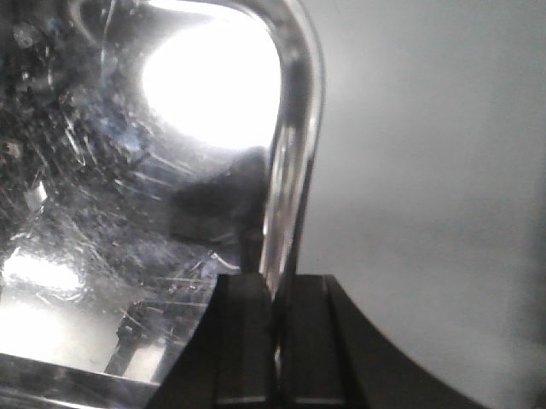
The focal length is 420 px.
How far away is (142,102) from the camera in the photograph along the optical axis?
6.05 inches

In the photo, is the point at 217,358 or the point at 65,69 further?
the point at 65,69

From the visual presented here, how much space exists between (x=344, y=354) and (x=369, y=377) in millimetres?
10

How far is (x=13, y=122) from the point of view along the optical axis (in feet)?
0.52

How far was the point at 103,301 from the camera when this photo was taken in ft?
0.58

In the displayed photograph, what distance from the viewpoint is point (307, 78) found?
0.19m

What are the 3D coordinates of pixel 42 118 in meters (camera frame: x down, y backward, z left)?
(-0.027, -0.156, 0.085)

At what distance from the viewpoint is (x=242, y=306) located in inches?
3.88

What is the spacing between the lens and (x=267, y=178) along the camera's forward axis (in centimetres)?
15.8

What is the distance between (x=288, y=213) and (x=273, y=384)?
96 mm

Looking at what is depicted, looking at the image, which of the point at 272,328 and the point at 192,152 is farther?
the point at 192,152

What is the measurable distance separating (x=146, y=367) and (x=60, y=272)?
0.05 metres

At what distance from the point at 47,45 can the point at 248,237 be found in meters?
0.10

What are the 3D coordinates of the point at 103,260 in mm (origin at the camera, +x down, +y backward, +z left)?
(29, -173, 69)

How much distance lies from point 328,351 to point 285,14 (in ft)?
0.46

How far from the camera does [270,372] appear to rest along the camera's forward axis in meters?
0.08

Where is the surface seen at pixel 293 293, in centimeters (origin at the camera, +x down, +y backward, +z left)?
(2.5, -10.1, -0.5)

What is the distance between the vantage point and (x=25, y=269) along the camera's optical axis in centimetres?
17.4

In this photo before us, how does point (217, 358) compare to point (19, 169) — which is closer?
point (217, 358)

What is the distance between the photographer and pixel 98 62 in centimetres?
15.0

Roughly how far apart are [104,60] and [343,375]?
0.13 meters
